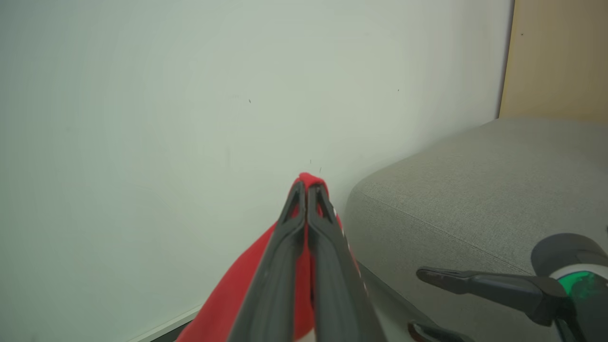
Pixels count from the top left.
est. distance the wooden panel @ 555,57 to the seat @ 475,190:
103.4cm
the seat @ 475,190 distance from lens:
51.3cm
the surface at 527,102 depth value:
108.7cm
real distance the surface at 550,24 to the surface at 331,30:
108.9cm
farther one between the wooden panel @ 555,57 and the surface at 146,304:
the wooden panel @ 555,57
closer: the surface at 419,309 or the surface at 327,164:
the surface at 419,309
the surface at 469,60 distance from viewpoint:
100.6cm
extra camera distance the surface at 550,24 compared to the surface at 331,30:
30.1cm
